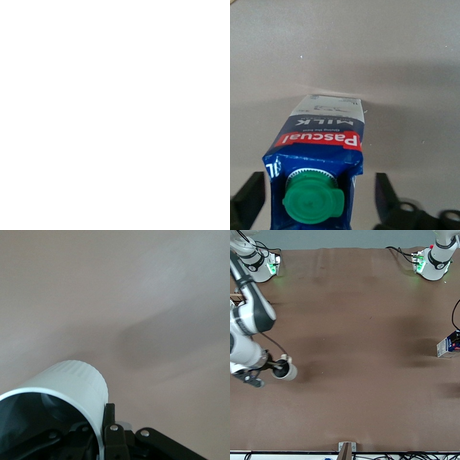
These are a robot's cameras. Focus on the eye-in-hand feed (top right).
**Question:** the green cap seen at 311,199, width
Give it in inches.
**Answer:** 1.4

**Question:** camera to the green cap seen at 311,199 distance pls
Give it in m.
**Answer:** 0.130

